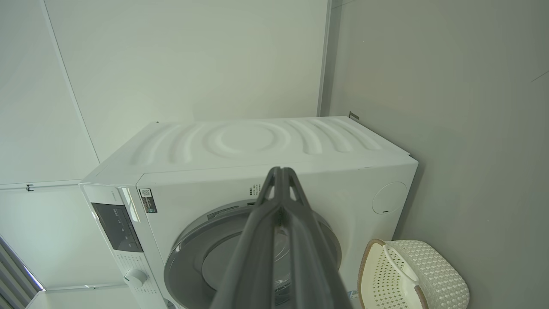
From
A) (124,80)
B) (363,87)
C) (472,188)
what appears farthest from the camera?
(124,80)

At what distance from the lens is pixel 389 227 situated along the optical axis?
59.5cm

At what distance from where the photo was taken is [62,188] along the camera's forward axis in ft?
3.35

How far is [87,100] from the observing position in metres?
0.86

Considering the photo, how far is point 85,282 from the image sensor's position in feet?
4.15

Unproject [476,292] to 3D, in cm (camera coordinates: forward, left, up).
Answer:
(39.1, -39.7, -24.0)

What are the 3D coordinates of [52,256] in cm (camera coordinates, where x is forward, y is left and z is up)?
(115.8, 126.1, -49.9)

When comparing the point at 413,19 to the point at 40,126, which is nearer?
the point at 413,19

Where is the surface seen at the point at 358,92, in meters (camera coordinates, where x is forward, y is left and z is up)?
(0.749, -0.301, 0.271)

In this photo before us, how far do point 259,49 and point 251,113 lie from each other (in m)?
0.27

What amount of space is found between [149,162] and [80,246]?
1142 millimetres

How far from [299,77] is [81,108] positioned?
95.6 centimetres

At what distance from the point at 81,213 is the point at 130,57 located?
2.763ft

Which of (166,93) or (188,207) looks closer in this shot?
(188,207)

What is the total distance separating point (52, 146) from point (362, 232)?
1.31 m

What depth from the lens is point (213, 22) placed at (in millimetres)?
854

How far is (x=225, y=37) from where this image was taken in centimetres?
88.4

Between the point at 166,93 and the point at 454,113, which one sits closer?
the point at 454,113

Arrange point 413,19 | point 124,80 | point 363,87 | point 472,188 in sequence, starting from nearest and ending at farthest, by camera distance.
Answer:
point 472,188, point 413,19, point 363,87, point 124,80

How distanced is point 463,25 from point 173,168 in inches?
26.31

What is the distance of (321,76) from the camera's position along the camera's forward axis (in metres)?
1.03

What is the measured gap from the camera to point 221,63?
91.6 centimetres

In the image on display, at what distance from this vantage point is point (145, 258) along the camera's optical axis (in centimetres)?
49.8
